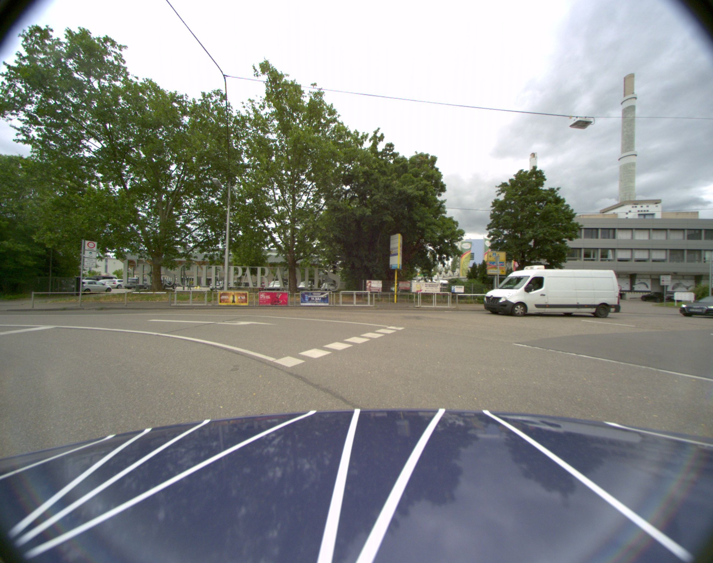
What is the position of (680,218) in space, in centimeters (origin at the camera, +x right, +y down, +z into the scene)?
(4924, -995, 3821)

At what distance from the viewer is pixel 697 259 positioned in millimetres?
38506

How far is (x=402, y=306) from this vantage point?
56.3 ft

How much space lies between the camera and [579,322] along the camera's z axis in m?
11.2

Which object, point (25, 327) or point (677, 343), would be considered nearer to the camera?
point (677, 343)

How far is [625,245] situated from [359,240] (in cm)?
4555

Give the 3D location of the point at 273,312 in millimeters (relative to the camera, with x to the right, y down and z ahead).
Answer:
(-4762, 1590, 14167)

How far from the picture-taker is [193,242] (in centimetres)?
2220

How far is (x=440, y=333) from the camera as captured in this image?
8002mm

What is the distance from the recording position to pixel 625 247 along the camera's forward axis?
38.6m

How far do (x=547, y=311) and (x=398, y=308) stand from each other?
775 cm

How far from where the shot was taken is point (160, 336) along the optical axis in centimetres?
711

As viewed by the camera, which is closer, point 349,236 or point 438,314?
point 438,314

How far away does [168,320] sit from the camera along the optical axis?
34.0 feet

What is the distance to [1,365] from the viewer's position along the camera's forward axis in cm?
481

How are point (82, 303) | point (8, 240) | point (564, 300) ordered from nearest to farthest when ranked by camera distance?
point (564, 300), point (82, 303), point (8, 240)

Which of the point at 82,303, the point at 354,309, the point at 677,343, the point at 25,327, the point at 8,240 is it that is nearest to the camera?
the point at 677,343

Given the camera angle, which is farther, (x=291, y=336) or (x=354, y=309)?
(x=354, y=309)

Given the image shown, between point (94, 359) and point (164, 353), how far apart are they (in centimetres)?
117

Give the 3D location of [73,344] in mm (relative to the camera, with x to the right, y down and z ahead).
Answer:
(-7139, 1513, 6273)

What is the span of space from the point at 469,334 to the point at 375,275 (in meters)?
12.7

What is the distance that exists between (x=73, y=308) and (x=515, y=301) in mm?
25401

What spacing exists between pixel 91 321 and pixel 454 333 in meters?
13.9
